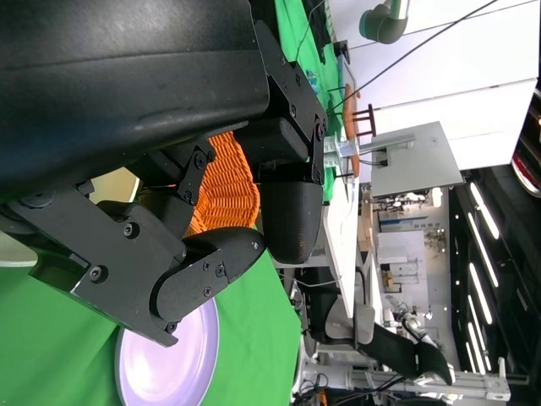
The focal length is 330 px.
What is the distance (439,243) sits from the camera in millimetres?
6168

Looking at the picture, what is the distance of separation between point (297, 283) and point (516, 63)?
5.824ft

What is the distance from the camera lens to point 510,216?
5.384m

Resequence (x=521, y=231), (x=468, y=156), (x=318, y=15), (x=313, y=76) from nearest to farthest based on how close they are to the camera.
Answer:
(x=313, y=76)
(x=318, y=15)
(x=468, y=156)
(x=521, y=231)

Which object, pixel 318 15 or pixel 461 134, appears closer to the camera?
pixel 318 15

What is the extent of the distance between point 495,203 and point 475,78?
4761mm

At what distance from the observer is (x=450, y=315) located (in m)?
6.069

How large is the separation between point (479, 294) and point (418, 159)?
5583 millimetres

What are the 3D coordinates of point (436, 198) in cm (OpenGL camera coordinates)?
(303.5, 9.7, -621.4)

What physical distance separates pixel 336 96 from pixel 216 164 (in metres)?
1.093

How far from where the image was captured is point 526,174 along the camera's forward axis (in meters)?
5.063

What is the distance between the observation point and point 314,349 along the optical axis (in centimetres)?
274.9

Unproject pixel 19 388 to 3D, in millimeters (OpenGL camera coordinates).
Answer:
(-219, -157, -278)

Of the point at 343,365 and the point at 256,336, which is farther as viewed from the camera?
the point at 343,365

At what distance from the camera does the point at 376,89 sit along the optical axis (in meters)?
2.059

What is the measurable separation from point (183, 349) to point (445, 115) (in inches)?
85.92

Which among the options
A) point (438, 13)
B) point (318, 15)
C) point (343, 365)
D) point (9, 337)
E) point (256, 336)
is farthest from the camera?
point (343, 365)

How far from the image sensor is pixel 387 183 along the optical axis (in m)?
1.448

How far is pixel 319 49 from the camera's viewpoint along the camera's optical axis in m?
1.271

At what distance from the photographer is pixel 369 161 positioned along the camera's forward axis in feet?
5.280

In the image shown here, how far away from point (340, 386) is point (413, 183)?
6.298 feet

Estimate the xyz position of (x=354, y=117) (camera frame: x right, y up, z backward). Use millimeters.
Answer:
(308, 338, -1295)

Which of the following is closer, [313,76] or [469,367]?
[313,76]
